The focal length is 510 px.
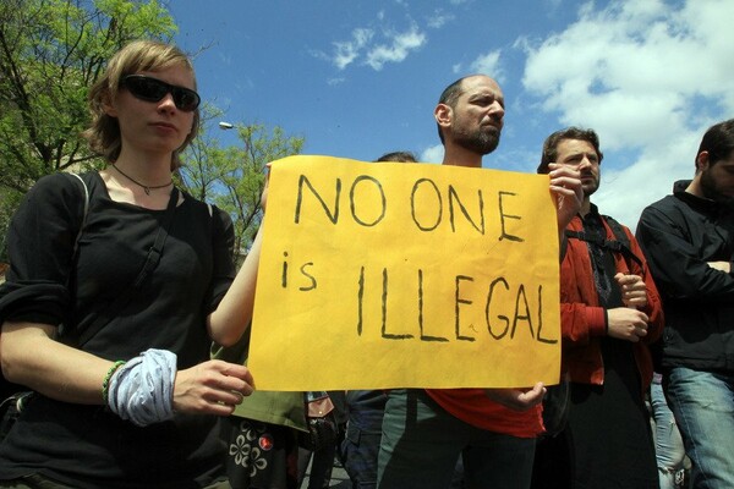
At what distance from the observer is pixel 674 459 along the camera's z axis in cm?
329

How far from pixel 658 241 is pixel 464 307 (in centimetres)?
146

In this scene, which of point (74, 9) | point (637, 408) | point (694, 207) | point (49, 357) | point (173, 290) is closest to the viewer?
point (49, 357)

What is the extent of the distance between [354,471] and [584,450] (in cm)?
134

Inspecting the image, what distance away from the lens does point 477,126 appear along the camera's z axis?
6.70 feet

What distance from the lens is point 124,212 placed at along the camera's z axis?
49.5 inches

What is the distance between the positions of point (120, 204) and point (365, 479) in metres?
2.12

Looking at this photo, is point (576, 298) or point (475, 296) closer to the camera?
point (475, 296)

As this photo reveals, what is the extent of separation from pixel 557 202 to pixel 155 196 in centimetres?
125

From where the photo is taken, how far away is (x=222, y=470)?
129 cm

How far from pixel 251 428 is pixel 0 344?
140 centimetres

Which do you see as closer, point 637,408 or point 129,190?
point 129,190

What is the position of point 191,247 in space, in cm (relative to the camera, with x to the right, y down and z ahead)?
(-46, 1, 133)

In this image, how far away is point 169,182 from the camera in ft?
4.79

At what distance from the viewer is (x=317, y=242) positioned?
1.33 m

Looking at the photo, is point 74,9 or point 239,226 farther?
point 239,226

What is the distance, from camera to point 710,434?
2.04m

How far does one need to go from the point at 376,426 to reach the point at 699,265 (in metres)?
1.83

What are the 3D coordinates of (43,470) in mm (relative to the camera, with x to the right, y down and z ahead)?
(-681, 475, 1063)

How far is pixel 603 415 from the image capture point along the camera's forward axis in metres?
1.96

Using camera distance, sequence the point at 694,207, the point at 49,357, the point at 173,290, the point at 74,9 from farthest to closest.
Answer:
the point at 74,9
the point at 694,207
the point at 173,290
the point at 49,357

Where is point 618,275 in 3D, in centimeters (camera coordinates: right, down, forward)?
(100, 12, 200)

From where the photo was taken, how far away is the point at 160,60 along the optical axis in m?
1.38
